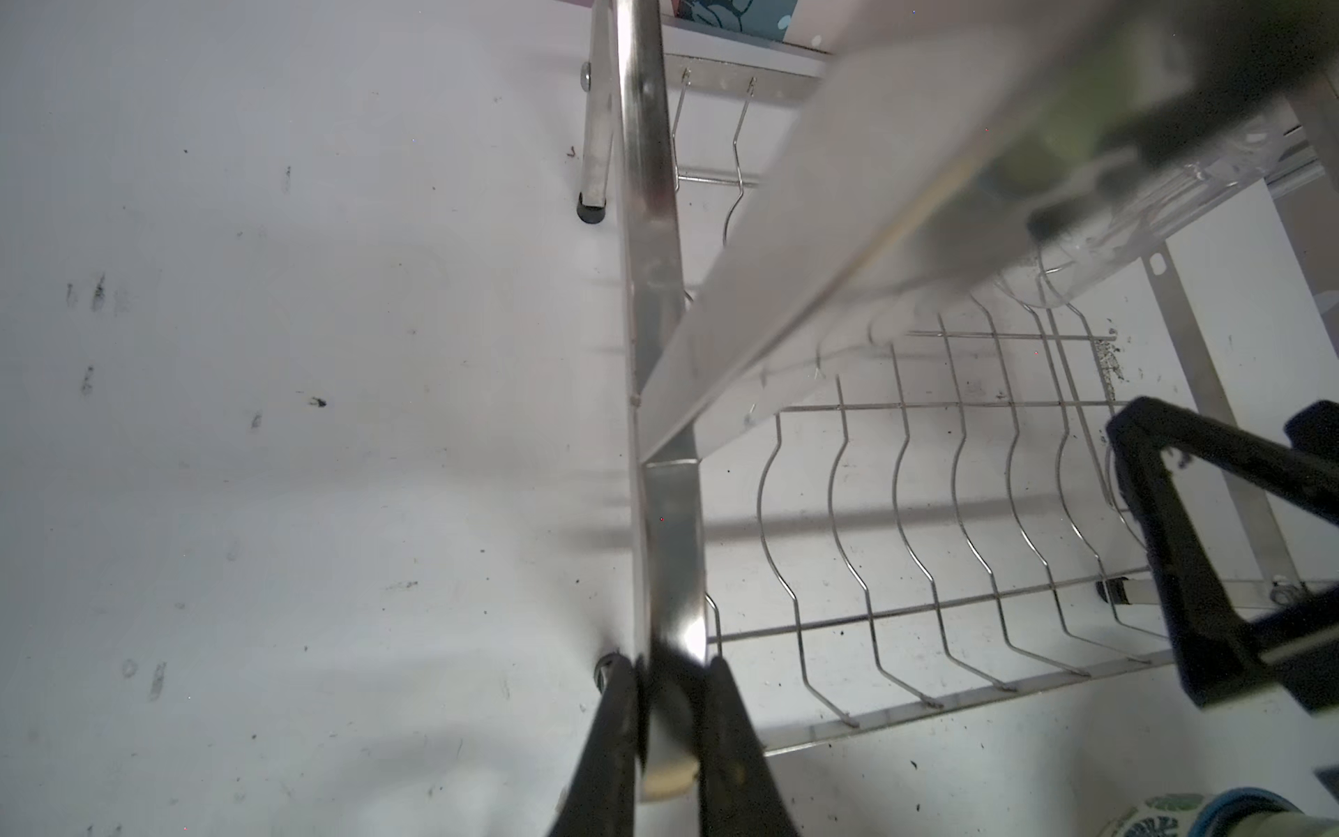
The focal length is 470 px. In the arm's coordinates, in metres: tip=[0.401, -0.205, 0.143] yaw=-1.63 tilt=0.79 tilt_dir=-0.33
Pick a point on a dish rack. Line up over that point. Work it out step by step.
Dish rack: pixel (913, 530)
Spot straight below the gripper: (663, 680)
Gap right in the image ≈ 0.176 m
Gap up in the image ≈ 0.034 m
Image right, in the arm's axes = (cos(yaw), sin(yaw)) = (cos(-1.63), sin(-1.63)) = (-0.059, -0.998)
Image up, in the arm's axes = (-sin(yaw), cos(yaw)) = (0.998, -0.059)
Move = gap right × image right + gap up × image up = 0.176 × (-0.059, -0.998) + 0.034 × (0.998, -0.059) = (0.024, -0.178) m
Target = tip + move = (0.401, -0.205) + (0.024, -0.178) = (0.425, -0.383) m
Length of the move = √(0.024² + (-0.178)²) = 0.180 m
Already lined up (within 0.02 m)? 0.180 ≥ 0.02, so no
